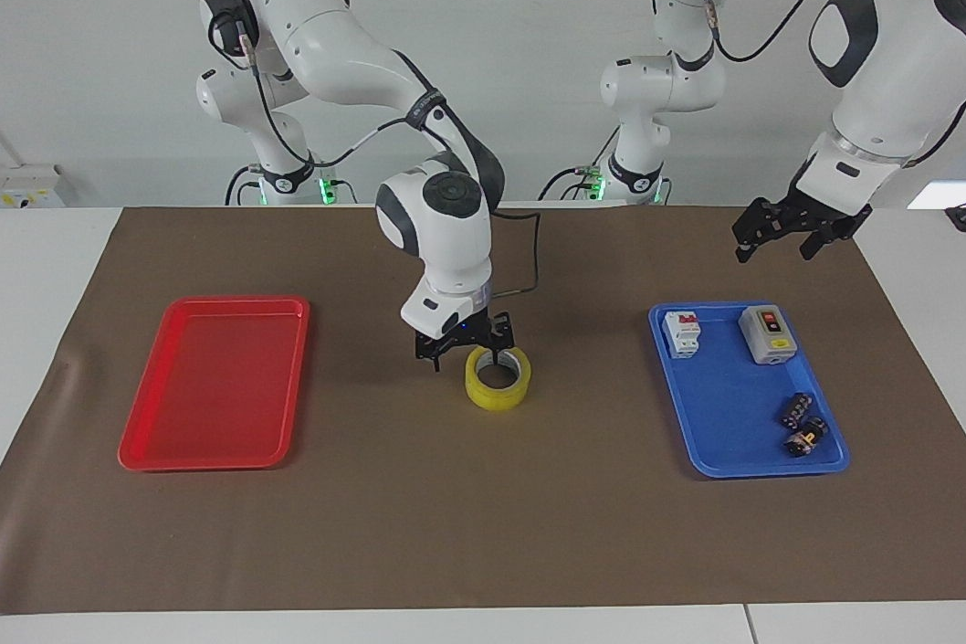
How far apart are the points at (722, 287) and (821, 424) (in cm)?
32.1
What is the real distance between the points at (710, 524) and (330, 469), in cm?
59.4
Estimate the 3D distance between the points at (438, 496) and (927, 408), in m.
0.863
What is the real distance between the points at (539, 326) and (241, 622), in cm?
66.7
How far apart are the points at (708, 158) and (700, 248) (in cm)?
95.4
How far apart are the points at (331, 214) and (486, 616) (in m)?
0.843
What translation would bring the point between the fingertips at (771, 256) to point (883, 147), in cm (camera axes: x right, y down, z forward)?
-0.7, -8.3, -21.0
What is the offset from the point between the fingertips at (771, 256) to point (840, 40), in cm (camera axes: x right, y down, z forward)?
-4.5, -18.9, -20.6
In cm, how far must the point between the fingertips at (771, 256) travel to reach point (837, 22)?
29.3
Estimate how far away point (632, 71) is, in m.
1.107
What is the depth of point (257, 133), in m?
1.164
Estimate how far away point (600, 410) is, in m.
0.963
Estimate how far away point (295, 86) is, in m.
1.116
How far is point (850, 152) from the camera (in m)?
0.562
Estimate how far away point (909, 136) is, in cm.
53.3
